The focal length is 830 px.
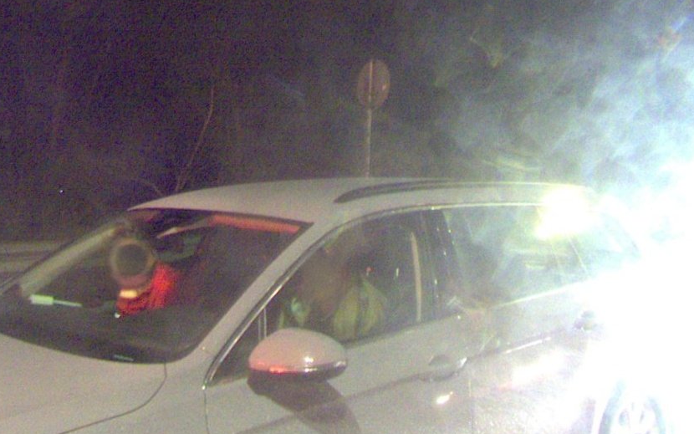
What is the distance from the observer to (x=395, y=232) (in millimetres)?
3174

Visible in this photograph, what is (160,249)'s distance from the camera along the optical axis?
11.5 feet

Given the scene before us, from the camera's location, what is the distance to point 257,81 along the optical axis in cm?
1621

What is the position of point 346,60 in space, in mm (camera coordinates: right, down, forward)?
(-57, -4236, 23330)

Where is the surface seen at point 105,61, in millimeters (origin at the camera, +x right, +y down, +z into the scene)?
(-5546, -3412, 18320)

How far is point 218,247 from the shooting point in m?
3.56

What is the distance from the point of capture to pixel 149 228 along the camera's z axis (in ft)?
10.8

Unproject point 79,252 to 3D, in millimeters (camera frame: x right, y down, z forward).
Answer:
(-1160, 154, 3488)

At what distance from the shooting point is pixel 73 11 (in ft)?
52.9

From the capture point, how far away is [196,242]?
11.0 ft

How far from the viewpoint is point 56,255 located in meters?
3.49

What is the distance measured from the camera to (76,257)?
11.3ft

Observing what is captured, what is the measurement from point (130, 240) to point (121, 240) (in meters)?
0.08
